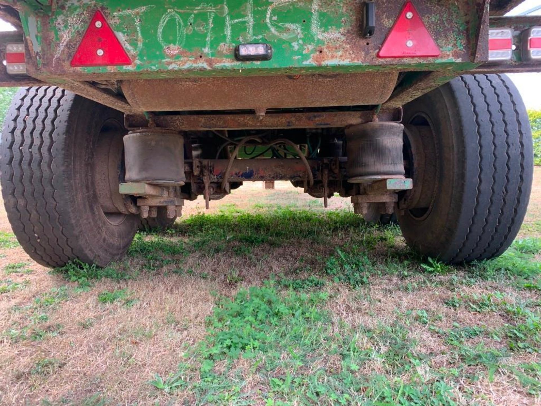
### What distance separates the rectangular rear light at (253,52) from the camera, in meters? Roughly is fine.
1.15 m

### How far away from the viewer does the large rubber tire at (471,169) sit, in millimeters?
1618 mm

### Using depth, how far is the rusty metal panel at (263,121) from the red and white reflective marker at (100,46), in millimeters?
658 mm

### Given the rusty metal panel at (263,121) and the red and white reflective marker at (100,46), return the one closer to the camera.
The red and white reflective marker

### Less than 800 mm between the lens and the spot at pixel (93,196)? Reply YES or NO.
NO

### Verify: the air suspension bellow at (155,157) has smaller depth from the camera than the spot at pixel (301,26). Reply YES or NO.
NO

